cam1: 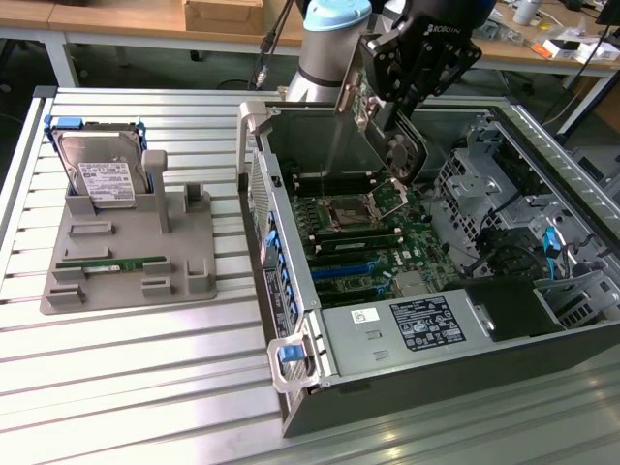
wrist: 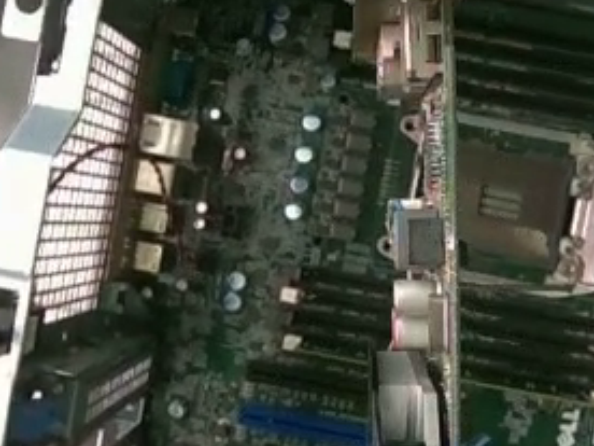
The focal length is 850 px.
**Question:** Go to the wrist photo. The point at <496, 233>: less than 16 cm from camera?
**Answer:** No.

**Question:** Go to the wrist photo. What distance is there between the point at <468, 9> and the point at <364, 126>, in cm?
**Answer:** Approximately 7.2 cm.

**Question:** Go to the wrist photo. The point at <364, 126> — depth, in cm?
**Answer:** Approximately 38.3 cm.

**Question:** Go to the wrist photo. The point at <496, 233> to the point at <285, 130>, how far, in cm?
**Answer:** Approximately 10.7 cm.

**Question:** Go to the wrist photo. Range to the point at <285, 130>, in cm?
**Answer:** Approximately 39.1 cm.

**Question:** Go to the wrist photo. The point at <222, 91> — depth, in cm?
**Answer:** Approximately 39.4 cm.

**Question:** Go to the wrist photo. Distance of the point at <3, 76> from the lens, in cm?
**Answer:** Approximately 42.3 cm.

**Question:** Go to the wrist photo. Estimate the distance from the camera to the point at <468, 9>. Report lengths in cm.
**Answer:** Approximately 38.2 cm.

